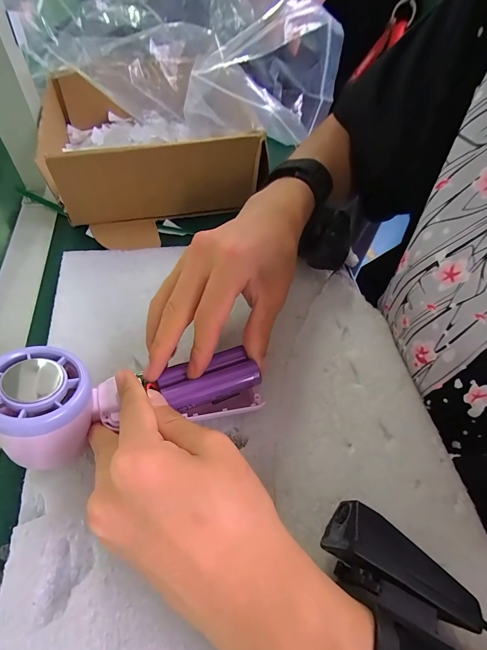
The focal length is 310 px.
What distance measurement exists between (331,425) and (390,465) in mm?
44

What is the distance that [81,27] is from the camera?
1.133ft

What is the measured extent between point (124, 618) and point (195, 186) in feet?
1.164

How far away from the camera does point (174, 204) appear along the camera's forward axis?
349 millimetres

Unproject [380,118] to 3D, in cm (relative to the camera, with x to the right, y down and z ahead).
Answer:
(10.9, -16.3, 29.6)

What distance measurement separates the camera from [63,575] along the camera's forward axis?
150mm

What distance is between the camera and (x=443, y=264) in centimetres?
23.3

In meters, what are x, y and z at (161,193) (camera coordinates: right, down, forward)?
(-0.086, -0.129, 0.336)

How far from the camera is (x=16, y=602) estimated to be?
5.37 inches

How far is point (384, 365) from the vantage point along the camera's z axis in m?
0.257

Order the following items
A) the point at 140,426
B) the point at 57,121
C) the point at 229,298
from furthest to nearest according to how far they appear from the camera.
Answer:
the point at 57,121
the point at 229,298
the point at 140,426

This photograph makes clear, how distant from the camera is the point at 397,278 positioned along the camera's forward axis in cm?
26.4

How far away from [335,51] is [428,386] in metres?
0.371

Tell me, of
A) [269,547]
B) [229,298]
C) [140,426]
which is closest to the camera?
[269,547]

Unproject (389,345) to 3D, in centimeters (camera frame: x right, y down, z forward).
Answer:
(11.9, 2.0, 27.2)

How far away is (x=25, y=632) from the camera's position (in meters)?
0.130

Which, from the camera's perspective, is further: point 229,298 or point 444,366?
point 444,366

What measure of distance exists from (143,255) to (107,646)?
0.941ft

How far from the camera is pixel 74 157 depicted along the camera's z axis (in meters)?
0.283

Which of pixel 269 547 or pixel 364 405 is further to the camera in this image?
pixel 364 405

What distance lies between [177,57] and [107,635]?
0.501 metres

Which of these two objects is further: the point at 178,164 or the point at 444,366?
the point at 178,164
